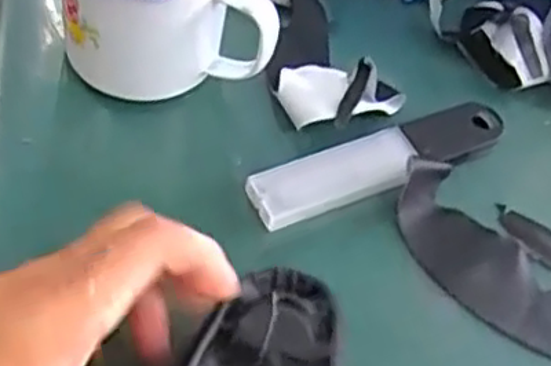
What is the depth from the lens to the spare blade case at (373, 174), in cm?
37.8
